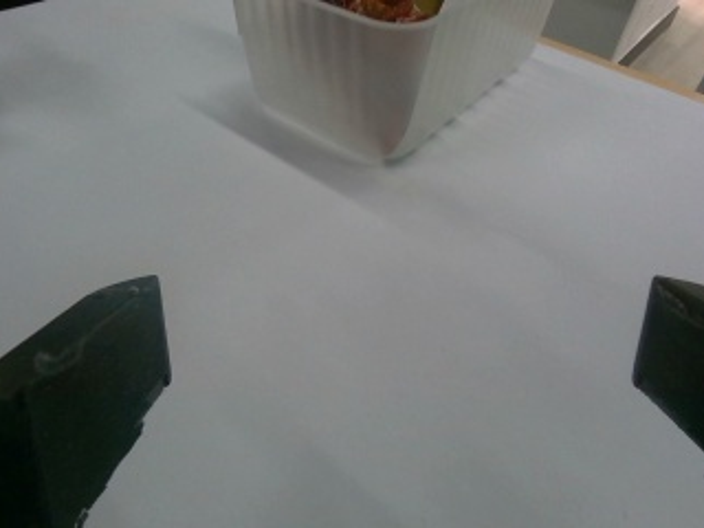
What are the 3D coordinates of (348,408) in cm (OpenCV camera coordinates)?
(-0.1, 6.1, 20.2)

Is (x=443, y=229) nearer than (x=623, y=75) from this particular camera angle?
Yes

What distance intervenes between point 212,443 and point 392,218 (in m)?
0.151

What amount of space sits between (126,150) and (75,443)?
11.48 inches

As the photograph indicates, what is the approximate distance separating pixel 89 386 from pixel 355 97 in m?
0.239

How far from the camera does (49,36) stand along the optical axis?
0.415 m

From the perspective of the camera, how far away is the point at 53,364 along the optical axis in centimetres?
6.0

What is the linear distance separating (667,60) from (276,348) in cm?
223.5

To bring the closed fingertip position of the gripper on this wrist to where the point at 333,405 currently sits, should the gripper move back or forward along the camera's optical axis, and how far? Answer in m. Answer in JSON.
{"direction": "forward", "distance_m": 0.090}

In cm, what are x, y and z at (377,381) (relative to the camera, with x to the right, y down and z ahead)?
(1.1, 5.2, 21.0)

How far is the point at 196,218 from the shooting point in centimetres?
27.4

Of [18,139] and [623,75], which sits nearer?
[18,139]

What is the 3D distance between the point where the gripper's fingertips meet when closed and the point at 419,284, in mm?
135

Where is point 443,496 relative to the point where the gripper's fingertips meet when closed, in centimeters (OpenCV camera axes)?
(2.5, 8.2, 6.8)

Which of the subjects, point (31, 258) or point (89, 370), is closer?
point (89, 370)

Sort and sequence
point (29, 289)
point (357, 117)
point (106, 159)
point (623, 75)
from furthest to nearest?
point (623, 75) → point (106, 159) → point (357, 117) → point (29, 289)

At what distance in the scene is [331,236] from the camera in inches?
10.47

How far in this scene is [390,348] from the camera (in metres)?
0.221

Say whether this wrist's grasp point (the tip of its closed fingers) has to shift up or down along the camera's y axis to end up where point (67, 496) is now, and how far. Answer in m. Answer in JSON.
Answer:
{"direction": "down", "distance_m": 0.023}

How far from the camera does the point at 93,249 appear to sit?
0.258m

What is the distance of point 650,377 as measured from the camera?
0.082 meters

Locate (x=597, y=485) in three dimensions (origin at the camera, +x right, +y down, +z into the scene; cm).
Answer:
(9.6, 8.6, 18.5)

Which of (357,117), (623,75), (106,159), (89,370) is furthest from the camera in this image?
(623,75)

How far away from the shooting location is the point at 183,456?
0.188 meters

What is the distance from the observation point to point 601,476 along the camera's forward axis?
187 millimetres

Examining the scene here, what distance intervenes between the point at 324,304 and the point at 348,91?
0.126 meters

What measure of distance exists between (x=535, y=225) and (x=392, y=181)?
0.089 metres
